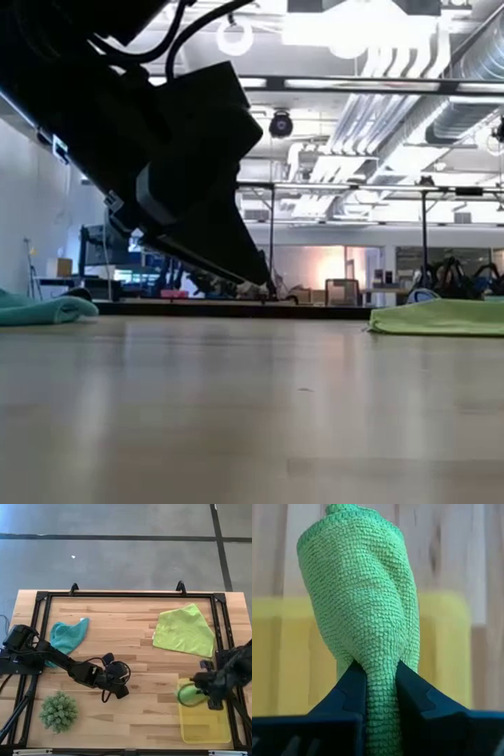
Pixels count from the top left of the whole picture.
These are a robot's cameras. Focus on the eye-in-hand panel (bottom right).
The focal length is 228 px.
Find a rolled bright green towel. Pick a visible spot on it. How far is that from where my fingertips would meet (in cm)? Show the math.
Where the fingertips would meet: pixel (375, 669), depth ≈ 10.9 cm
Rolled bright green towel: pixel (363, 595), depth ≈ 9.9 cm
Ahead = object depth - fingertip depth = 9.9 - 10.9 = -1.0 cm
Right of the fingertips ≈ -0.6 cm
Down from the fingertips ≈ -3.4 cm
Total distance = √(ahead² + right² + down²) = √((-1.0)² + (-0.6)² + (-3.4)²) = 3.6 cm
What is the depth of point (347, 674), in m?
0.086
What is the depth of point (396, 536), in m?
0.113
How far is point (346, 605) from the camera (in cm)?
10.0
